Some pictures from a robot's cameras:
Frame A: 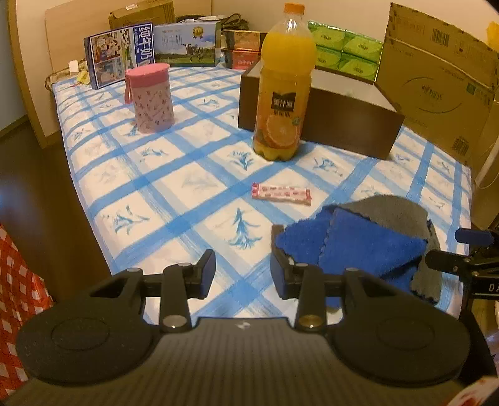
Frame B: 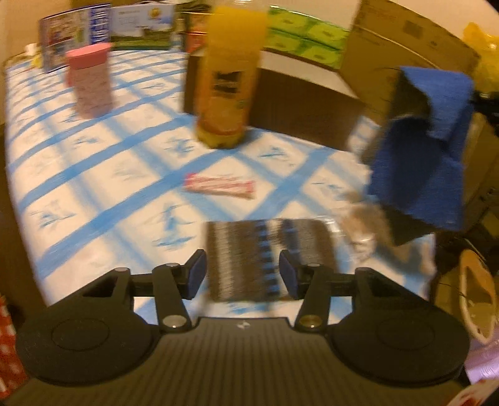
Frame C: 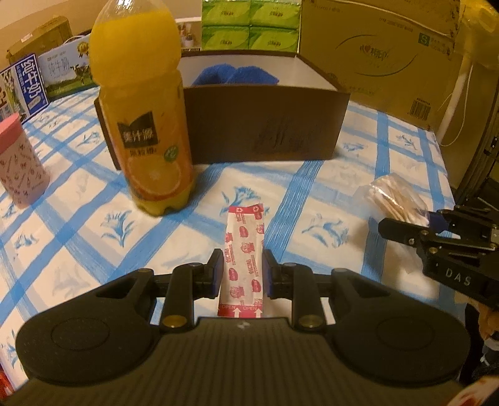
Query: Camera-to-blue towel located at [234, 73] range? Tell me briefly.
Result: Around 33.7 cm.
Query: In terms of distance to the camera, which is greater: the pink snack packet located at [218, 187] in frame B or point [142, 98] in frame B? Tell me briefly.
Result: point [142, 98] in frame B
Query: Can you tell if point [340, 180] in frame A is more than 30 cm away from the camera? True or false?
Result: true
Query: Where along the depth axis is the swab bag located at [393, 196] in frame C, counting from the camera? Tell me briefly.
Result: Maybe 17.7 cm.
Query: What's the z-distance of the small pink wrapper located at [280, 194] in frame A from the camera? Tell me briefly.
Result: Estimated at 34.3 cm.
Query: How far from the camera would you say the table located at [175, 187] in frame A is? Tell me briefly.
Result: Depth: 34.4 cm.
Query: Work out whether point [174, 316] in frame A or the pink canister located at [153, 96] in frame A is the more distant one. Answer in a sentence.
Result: The pink canister located at [153, 96] in frame A is deeper.
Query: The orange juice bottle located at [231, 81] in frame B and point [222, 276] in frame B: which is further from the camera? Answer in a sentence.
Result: The orange juice bottle located at [231, 81] in frame B sits farther back.
